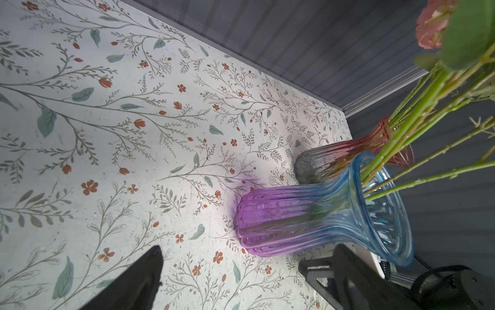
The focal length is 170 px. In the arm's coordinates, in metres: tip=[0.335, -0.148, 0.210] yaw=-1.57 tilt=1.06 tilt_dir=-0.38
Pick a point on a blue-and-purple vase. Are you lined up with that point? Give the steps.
Blue-and-purple vase: at (308, 217)
Spot straight below the gripper: (168, 253)
Error right in the image: about 0.120 m
Error up in the image: about 0.035 m
Image right, in the arm's axes = (cos(yaw), sin(yaw)) = (cos(-1.57), sin(-1.57)) = (0.001, -1.000)
Image up, in the arm's axes = (-sin(yaw), cos(yaw)) = (1.000, 0.001)
Move = error right * image right + error up * image up = 0.120 * (0.001, -1.000) + 0.035 * (1.000, 0.001) = (0.035, -0.120) m
Goal = tip + move = (0.335, -0.148) + (0.035, -0.120) = (0.370, -0.268) m
Distance to move = sqrt(0.035^2 + (-0.120)^2) = 0.125 m
Lined up (within 0.02 m)? 0.125 >= 0.02, so no
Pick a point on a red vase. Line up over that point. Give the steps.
Red vase: at (348, 153)
Spot straight below the gripper: (168, 253)
Error right in the image: about 0.294 m
Error up in the image: about 0.170 m
Image right, in the arm's axes = (cos(yaw), sin(yaw)) = (cos(-1.57), sin(-1.57)) = (0.001, -1.000)
Image up, in the arm's axes = (-sin(yaw), cos(yaw)) = (1.000, 0.001)
Move = error right * image right + error up * image up = 0.294 * (0.001, -1.000) + 0.170 * (1.000, 0.001) = (0.170, -0.294) m
Goal = tip + move = (0.335, -0.148) + (0.170, -0.294) = (0.505, -0.442) m
Distance to move = sqrt(0.170^2 + (-0.294)^2) = 0.340 m
Already lined up (within 0.02 m)? 0.340 >= 0.02, so no
